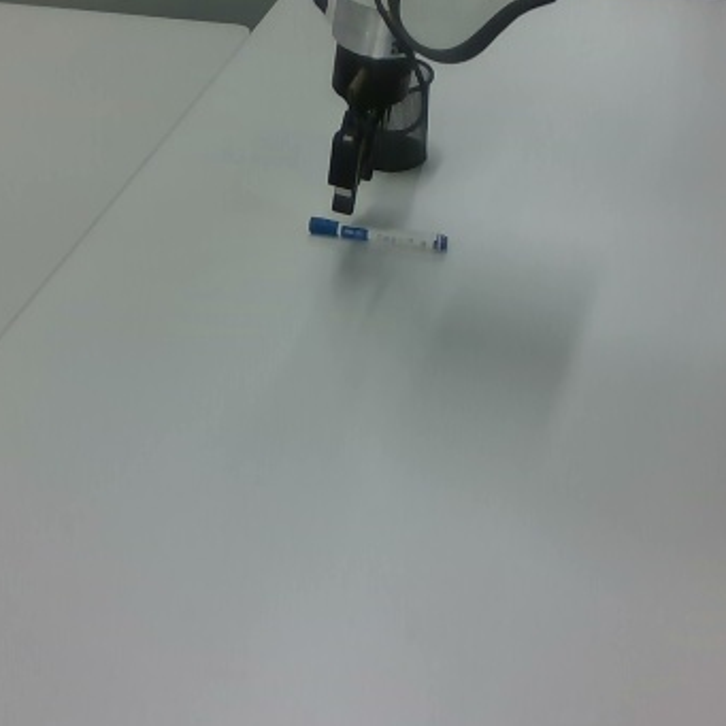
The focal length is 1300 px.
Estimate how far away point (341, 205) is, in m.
1.28
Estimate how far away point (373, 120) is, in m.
1.24
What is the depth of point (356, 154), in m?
1.21
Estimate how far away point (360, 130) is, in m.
1.23
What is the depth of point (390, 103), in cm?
121.5
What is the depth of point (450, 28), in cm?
102.5
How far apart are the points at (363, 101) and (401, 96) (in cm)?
3.8
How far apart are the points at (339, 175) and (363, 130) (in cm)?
4.8
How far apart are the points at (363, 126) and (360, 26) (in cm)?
10.2
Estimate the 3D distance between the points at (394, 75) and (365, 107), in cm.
4.1
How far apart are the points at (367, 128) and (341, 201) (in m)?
0.08
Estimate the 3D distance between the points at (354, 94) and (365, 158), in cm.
6.8
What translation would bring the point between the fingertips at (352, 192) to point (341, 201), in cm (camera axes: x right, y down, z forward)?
-1.5, 1.3, -4.6
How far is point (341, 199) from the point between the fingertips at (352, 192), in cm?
5.1
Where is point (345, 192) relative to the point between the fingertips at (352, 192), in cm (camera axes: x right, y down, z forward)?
-1.1, 0.5, -5.2
